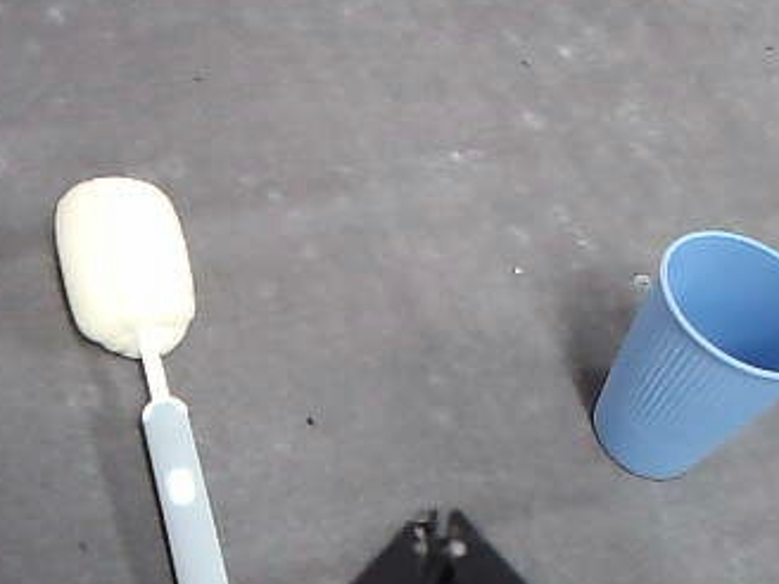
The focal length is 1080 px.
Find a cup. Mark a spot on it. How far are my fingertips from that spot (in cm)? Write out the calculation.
Where the fingertips would meet: pixel (438, 549), depth ~ 13.3 cm
Cup: pixel (735, 328), depth ~ 51.3 cm
Ahead = object depth - fingertip depth = 51.3 - 13.3 = 38.0 cm
Right of the fingertips ~ 14.1 cm
Down from the fingertips ~ -2.8 cm
Straight-line distance = sqrt(ahead**2 + right**2 + down**2) = sqrt(38.0**2 + 14.1**2 + (-2.8)**2) = 40.6 cm
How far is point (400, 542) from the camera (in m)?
0.12
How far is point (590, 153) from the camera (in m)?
0.68
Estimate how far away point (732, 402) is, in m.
0.46
